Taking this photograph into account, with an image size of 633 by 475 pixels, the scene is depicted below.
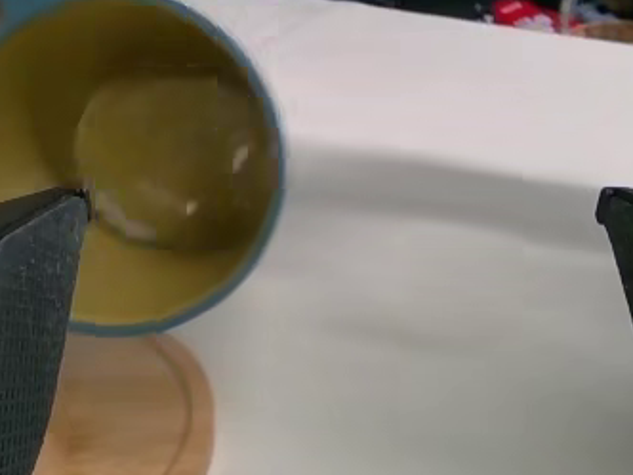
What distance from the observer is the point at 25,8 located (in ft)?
0.625

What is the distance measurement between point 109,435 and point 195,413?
3.1 centimetres

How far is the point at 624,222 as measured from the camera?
0.097 metres

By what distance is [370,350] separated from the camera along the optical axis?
332 millimetres

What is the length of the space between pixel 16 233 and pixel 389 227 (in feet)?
1.116

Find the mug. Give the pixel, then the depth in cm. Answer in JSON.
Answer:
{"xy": [117, 161], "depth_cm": 22.6}

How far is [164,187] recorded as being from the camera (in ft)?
0.747

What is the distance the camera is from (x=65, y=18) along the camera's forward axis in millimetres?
194

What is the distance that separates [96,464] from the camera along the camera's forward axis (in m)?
0.260

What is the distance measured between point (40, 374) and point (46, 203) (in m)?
0.020

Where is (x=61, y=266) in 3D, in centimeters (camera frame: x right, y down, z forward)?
(-3.1, 0.3, 9.0)

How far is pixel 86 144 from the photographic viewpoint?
225 millimetres

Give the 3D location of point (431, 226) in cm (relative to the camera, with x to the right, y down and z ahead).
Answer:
(6.2, -0.7, 41.4)

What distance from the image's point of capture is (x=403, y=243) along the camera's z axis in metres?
0.398
